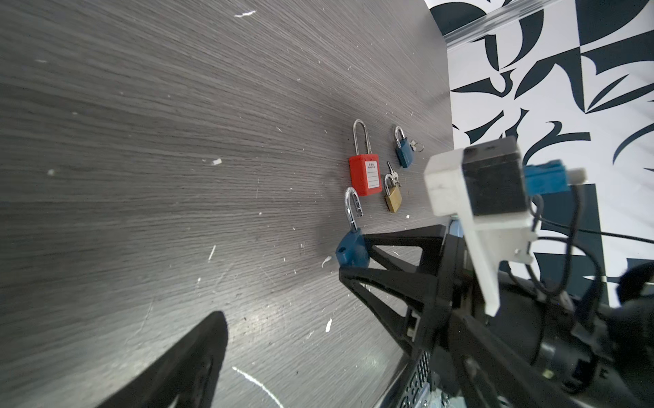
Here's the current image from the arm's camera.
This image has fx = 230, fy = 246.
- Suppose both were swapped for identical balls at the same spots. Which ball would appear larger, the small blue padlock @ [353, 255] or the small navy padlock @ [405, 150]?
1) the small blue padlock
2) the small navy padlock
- 1
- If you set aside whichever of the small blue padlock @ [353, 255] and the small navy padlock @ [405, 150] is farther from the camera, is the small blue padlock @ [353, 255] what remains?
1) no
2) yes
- 2
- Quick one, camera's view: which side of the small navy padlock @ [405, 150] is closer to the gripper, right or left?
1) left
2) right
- 1
